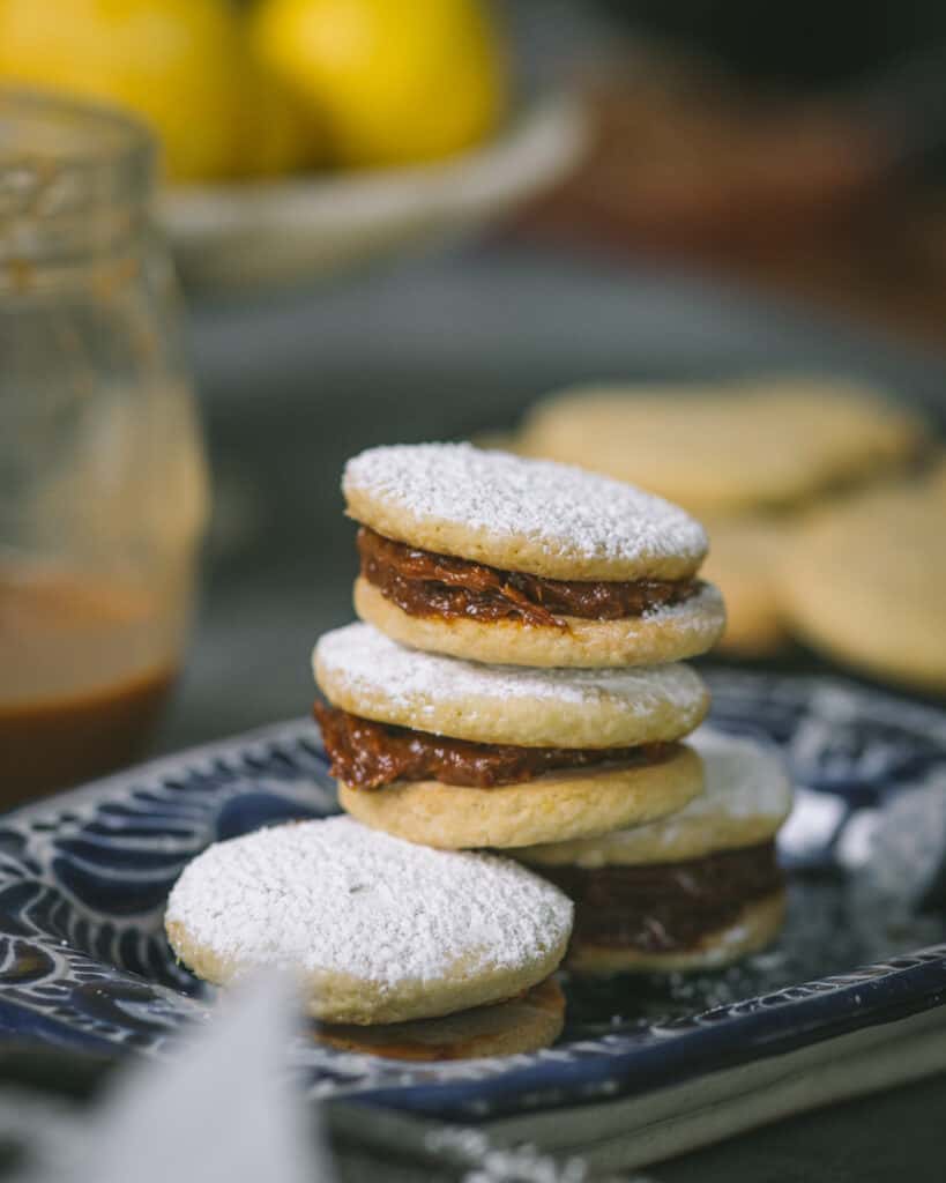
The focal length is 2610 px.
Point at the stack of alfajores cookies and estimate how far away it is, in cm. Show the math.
Position in the image: (501, 761)
Edge pixels: (384, 1050), (619, 483)
Size in the image = sqrt((619 - 384)^2 + (1050 - 483)^2) = 614 px
Physical size: about 9.0 cm
Depth = focal length * physical size / size in the image = 2610 * 9.0 / 614 = 38.3 cm
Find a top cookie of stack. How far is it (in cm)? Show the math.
Position in the image: (524, 560)
Edge pixels: (350, 514), (723, 610)
Size in the image = sqrt((723 - 350)^2 + (610 - 514)^2) = 385 px
Physical size: about 5.6 cm
Depth = focal length * physical size / size in the image = 2610 * 5.6 / 385 = 38.0 cm
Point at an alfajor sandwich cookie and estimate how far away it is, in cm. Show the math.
Position in the image: (381, 935)
Edge pixels: (176, 888), (555, 988)
Size in the image = sqrt((555 - 176)^2 + (988 - 888)^2) = 392 px
Physical size: about 5.5 cm
Depth = focal length * physical size / size in the image = 2610 * 5.5 / 392 = 36.6 cm
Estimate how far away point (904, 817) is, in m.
0.448
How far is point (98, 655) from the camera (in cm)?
46.8
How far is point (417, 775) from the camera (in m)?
0.387
